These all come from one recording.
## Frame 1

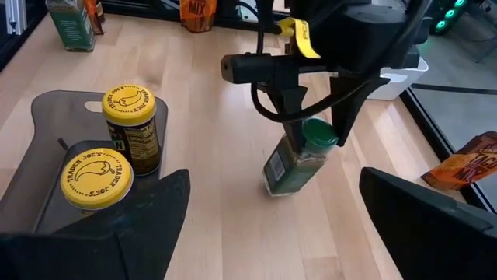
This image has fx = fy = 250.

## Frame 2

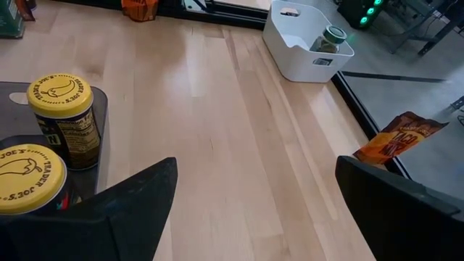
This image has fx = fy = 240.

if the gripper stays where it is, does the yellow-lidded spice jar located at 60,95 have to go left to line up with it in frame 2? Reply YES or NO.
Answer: NO
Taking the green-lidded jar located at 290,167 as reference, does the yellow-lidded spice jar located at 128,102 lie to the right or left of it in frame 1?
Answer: left
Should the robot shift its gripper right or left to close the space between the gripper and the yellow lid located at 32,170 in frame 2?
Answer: left
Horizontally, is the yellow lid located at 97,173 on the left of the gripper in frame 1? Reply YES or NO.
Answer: YES
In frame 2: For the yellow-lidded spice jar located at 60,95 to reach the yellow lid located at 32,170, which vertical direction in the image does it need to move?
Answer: down
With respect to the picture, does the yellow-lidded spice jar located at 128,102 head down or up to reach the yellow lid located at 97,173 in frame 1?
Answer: down
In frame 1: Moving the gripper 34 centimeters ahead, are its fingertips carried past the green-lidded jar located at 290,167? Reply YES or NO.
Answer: YES
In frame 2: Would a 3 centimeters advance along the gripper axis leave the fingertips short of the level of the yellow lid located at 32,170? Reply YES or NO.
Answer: YES
